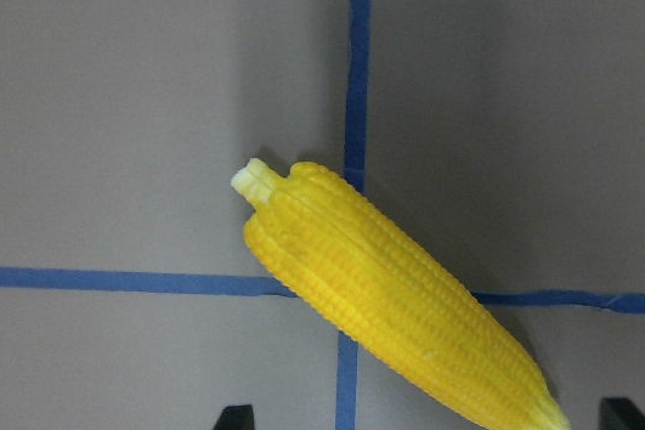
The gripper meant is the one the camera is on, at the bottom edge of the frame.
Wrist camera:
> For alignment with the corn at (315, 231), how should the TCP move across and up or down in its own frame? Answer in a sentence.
The sideways and vertical offset from the gripper's axis to the corn at (315, 231) is 3.9 cm left and 4.1 cm up.
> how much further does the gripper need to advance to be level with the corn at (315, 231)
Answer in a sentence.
Depth-wise, along the approach, the corn at (315, 231) lies in front of the fingers by 7.8 cm.
